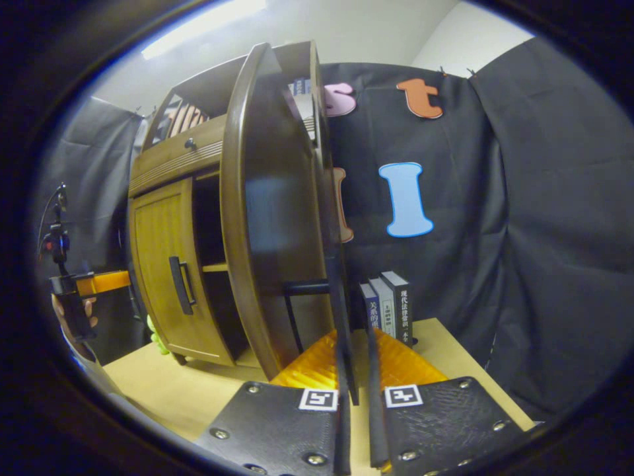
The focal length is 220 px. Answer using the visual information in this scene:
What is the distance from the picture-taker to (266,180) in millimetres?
125

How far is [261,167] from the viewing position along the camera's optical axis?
0.12 metres

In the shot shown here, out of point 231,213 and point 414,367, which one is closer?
point 414,367

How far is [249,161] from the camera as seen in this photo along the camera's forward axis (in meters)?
0.10

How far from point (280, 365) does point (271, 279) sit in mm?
56

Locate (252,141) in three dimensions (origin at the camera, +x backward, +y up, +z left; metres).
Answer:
(-0.102, 0.059, 0.037)

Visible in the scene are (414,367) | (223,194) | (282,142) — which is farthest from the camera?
(282,142)

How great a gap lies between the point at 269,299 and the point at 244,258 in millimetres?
32

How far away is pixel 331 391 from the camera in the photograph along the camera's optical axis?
57 mm

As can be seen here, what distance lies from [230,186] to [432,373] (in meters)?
0.13

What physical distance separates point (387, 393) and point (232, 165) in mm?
122

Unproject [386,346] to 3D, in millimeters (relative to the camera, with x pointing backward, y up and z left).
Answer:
(-93, -64, -34)

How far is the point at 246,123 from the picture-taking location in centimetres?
9.2

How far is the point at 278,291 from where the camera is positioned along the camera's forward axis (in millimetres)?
124

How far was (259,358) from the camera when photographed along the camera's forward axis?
95mm

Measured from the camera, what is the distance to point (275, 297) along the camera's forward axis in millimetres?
118

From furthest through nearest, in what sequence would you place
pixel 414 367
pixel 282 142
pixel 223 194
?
pixel 282 142
pixel 223 194
pixel 414 367

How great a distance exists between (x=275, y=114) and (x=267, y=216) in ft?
0.31

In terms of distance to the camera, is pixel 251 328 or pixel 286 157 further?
pixel 286 157

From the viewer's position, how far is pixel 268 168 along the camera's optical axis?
12.9cm

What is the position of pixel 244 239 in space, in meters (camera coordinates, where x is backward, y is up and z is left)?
(-0.094, -0.001, 0.034)

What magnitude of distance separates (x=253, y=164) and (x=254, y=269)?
0.06 meters

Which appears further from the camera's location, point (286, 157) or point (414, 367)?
point (286, 157)
